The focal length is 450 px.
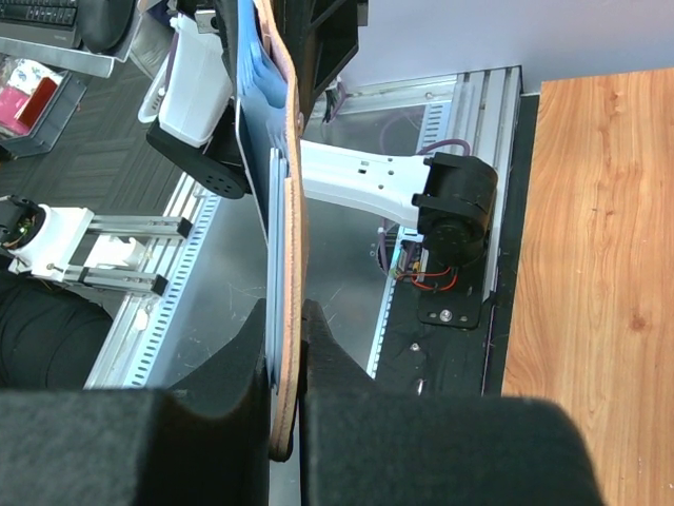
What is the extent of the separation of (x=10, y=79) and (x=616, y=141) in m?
3.67

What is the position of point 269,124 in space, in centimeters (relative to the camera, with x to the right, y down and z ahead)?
(-1.7, -3.2, 11.3)

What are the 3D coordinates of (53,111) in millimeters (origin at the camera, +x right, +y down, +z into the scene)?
(-2034, -1016, 3103)

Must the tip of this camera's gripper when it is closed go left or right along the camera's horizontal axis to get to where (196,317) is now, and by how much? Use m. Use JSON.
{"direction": "left", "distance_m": 0.201}

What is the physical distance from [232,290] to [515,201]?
414 millimetres

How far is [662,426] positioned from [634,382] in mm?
41

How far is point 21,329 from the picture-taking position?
2.608 feet

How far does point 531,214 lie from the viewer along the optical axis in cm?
55.9

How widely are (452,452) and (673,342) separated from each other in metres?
0.52

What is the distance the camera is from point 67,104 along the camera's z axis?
3200 mm

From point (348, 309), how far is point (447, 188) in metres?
0.22

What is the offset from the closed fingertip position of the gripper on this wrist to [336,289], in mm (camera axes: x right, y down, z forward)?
(13, 30, 464)

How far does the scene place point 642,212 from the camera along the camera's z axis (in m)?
0.51

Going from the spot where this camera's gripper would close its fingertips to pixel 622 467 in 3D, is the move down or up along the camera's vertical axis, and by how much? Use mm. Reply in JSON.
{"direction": "down", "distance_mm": 170}

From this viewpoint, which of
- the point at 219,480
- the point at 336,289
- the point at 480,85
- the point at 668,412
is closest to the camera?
the point at 219,480

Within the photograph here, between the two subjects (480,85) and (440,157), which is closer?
(440,157)

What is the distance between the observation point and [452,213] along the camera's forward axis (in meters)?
0.44

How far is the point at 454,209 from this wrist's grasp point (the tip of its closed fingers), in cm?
31.8

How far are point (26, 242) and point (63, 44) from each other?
468 millimetres

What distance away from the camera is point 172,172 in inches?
92.68

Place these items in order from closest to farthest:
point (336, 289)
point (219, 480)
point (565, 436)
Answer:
point (565, 436), point (219, 480), point (336, 289)

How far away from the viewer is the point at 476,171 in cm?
45.0

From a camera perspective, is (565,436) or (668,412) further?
(668,412)

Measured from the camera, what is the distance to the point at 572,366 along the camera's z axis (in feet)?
1.52

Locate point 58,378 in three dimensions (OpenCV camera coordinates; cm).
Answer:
(-47.7, 21.6, 74.5)

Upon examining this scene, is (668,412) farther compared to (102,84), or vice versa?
(102,84)

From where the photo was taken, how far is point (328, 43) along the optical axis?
0.644ft
